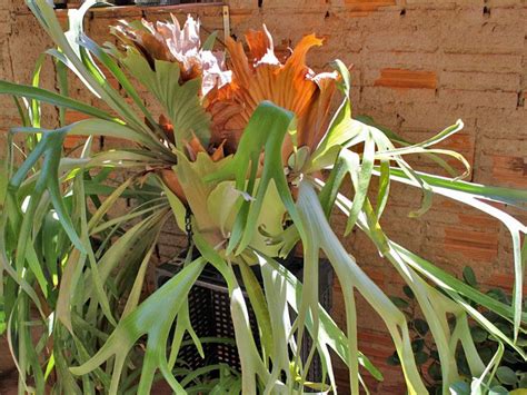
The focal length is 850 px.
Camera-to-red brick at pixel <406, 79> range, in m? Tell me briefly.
Around 2.43 m.
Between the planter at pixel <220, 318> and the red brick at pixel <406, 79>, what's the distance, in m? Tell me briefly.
Best guess: 0.85 m.
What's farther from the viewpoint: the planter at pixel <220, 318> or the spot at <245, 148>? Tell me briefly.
The planter at pixel <220, 318> is more distant.
